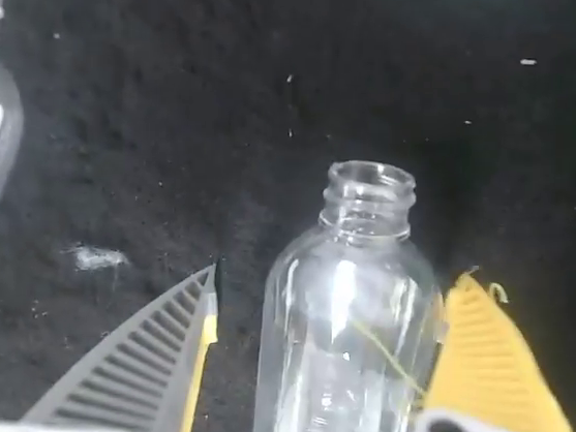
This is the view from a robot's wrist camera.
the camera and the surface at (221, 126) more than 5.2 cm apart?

Yes.

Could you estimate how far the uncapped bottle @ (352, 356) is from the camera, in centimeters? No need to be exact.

Roughly 11 cm from the viewpoint.

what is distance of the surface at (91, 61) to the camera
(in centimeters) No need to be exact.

Depth: 12 cm.

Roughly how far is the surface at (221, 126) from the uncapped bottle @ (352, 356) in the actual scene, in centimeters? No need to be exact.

Looks like 7 cm.

